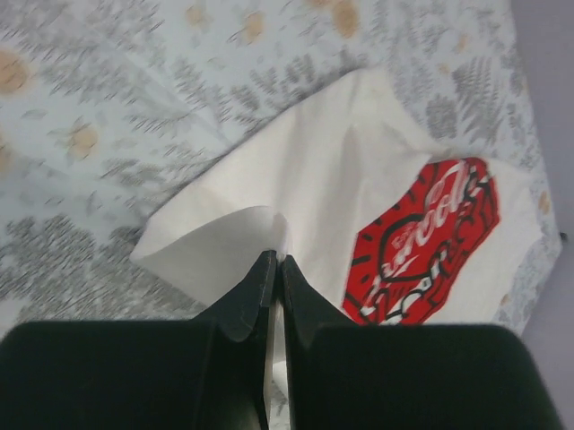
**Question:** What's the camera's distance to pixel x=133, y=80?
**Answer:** Approximately 0.196 metres

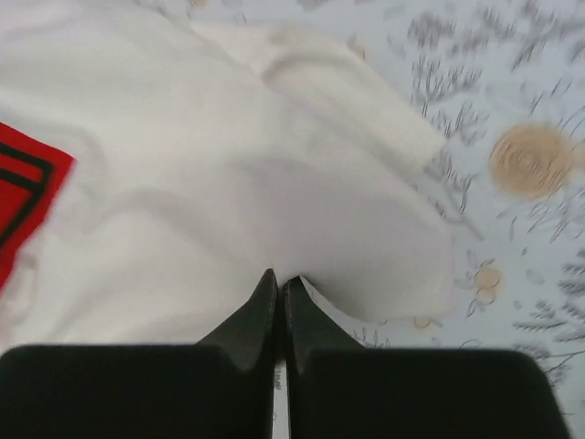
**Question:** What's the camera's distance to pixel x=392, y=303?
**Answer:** Approximately 0.207 metres

